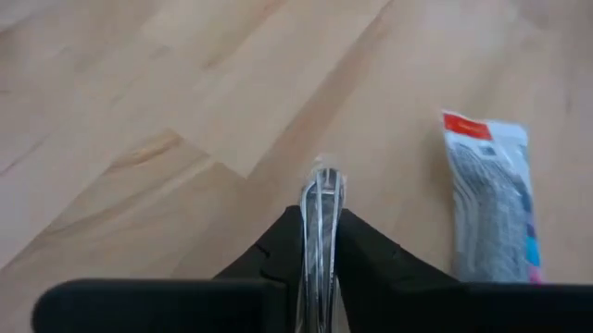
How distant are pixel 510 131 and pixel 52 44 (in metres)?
0.195

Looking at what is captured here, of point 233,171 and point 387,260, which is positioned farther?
point 233,171

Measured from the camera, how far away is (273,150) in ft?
0.390

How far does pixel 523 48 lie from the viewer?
0.523ft

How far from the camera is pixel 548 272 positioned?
0.110 metres

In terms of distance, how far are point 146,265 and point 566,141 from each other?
0.182 meters

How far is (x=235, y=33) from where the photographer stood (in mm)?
142

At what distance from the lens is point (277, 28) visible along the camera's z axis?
14.6 centimetres

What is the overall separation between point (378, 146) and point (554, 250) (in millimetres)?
77

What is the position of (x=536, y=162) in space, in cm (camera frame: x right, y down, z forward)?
(10.6, -0.3, 13.0)

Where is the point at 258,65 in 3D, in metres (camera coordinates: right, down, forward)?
(-0.016, -0.047, 0.136)

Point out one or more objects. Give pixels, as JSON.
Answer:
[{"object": "thin clear-plastic toiletry", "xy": [321, 198]}]

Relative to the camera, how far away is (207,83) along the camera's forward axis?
5.06 inches

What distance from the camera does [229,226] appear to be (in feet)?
0.344

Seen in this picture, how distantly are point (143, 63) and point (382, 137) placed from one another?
0.108m

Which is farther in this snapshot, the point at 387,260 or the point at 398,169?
the point at 398,169

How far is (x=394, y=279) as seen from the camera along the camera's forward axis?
0.059 m

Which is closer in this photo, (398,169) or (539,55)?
(398,169)
